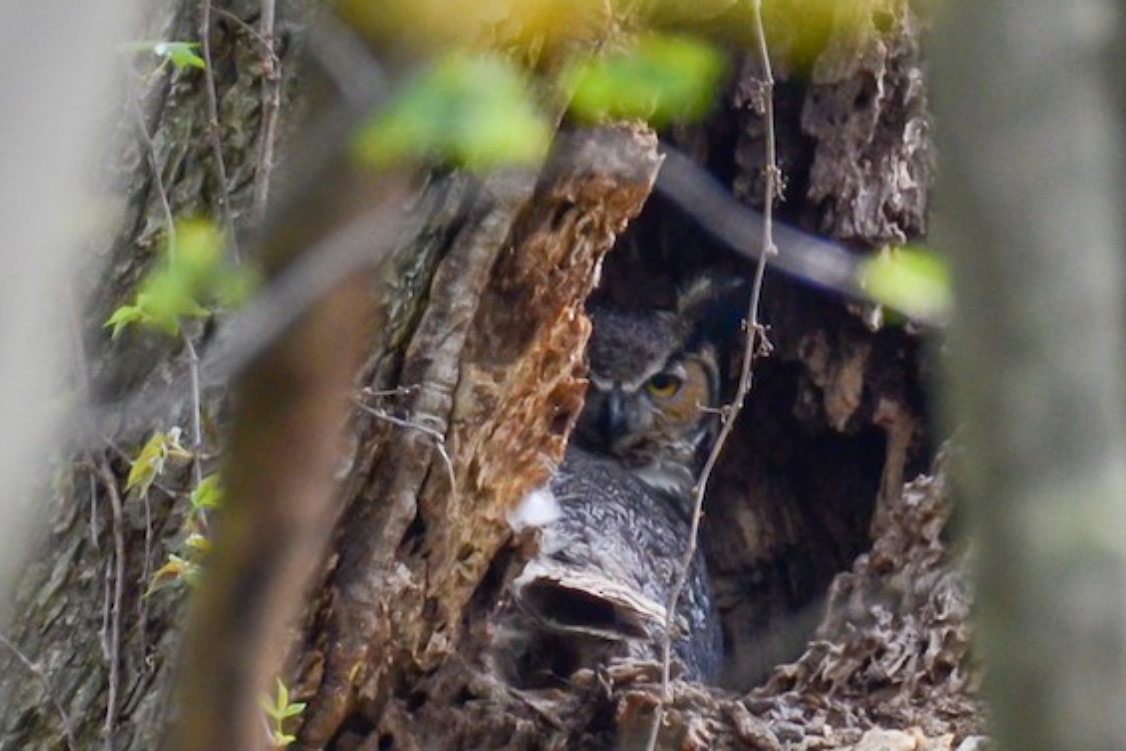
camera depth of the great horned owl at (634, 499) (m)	1.677
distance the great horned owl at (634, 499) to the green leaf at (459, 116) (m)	0.863
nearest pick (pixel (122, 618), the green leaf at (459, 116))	green leaf at (459, 116)
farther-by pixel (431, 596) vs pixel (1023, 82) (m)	0.541
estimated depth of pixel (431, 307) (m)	1.136
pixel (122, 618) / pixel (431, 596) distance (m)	0.136
